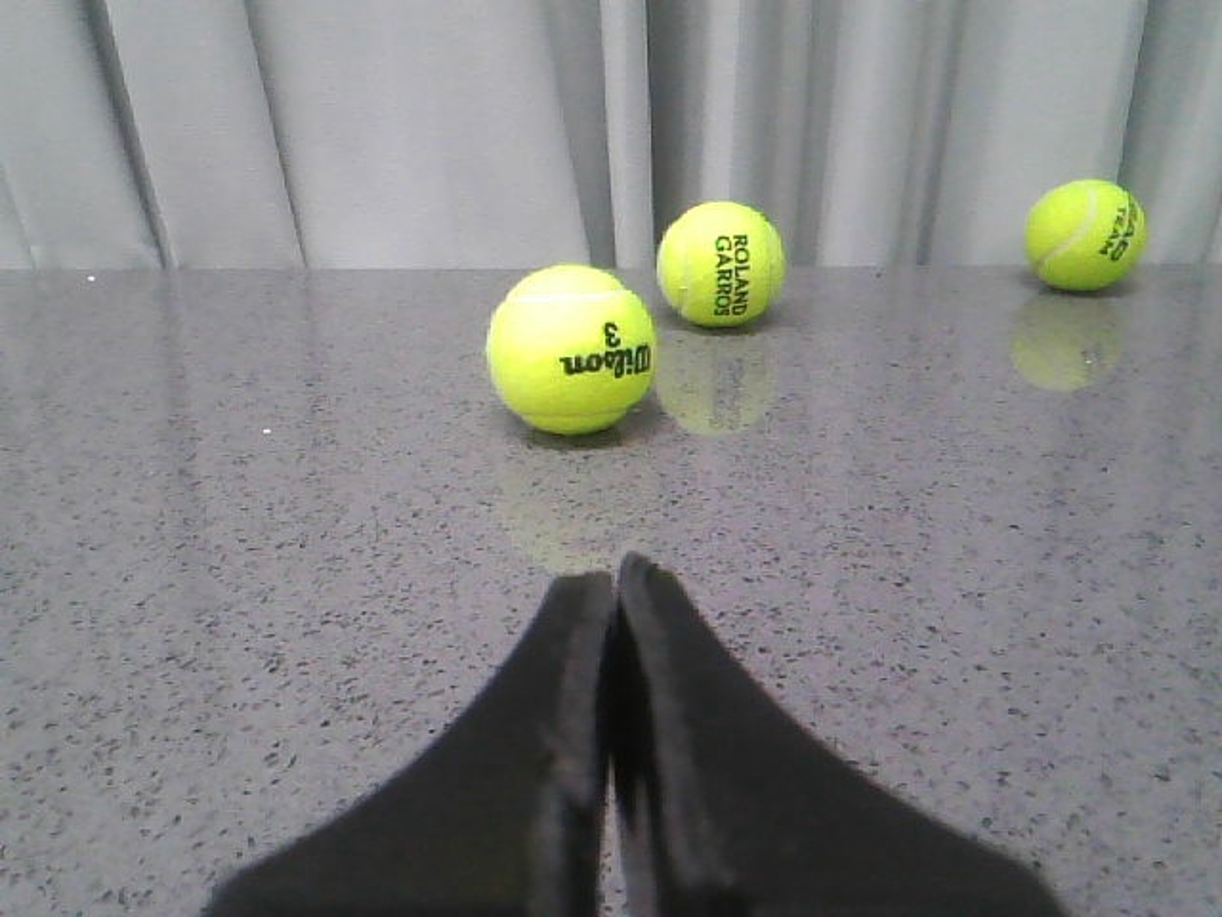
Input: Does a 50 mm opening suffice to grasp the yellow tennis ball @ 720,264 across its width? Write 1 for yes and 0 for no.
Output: 0
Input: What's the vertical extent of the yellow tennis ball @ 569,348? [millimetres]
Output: The yellow tennis ball @ 569,348 rises 64 mm from the work surface.
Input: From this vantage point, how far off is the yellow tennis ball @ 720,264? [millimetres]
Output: The yellow tennis ball @ 720,264 has a depth from the camera of 480 mm.
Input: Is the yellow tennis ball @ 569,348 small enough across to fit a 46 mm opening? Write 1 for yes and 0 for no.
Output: 0
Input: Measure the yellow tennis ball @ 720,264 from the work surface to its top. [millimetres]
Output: In this pose, the height of the yellow tennis ball @ 720,264 is 61 mm.
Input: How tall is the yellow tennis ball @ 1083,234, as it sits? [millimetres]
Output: The yellow tennis ball @ 1083,234 rises 59 mm from the work surface.
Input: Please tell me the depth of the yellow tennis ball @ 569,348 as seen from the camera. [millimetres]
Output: Looking through the camera, the yellow tennis ball @ 569,348 is about 348 mm away.
